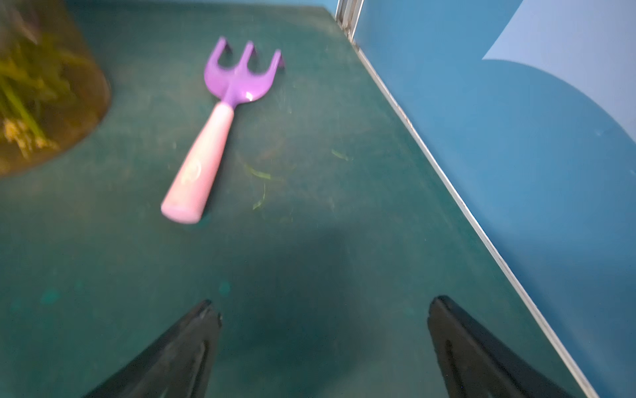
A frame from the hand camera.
Depth comparison of the spot at (x=177, y=28) and the purple rake near (x=237, y=82): the farther is the spot at (x=177, y=28).
distance from the purple rake near (x=237, y=82) to the spot at (x=177, y=28) is roughly 15.4cm
The range from the camera to the spot at (x=136, y=238) is 16.3cm.
The real-world distance between the spot at (x=410, y=33) and the spot at (x=562, y=173) is approximately 23.0cm.
The camera depth at the spot at (x=359, y=379) is 14.7cm.
The camera depth at the spot at (x=480, y=377) is 6.3cm.
The spot at (x=410, y=33) lies at roughly 30.0cm from the camera.
